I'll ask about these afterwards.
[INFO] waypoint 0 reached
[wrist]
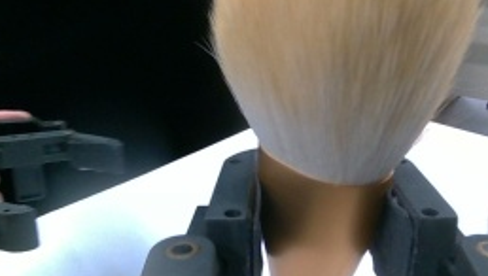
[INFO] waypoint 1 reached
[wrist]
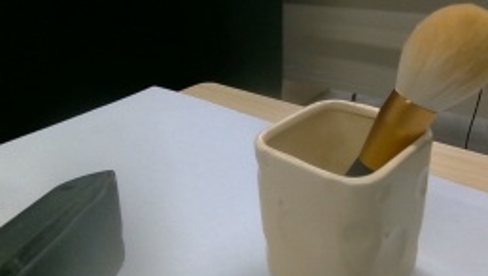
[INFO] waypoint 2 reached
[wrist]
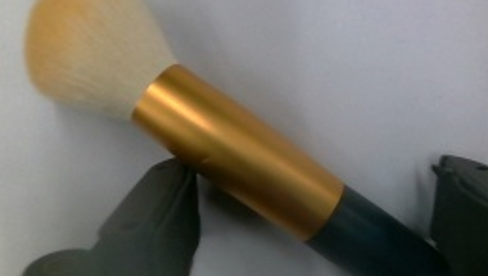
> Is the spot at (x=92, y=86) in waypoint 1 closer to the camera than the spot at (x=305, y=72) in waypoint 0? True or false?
false
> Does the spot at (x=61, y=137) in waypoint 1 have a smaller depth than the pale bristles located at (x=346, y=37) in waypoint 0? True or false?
false
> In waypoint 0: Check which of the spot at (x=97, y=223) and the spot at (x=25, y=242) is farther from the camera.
the spot at (x=97, y=223)
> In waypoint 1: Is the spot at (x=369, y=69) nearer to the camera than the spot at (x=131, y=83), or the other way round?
the spot at (x=131, y=83)
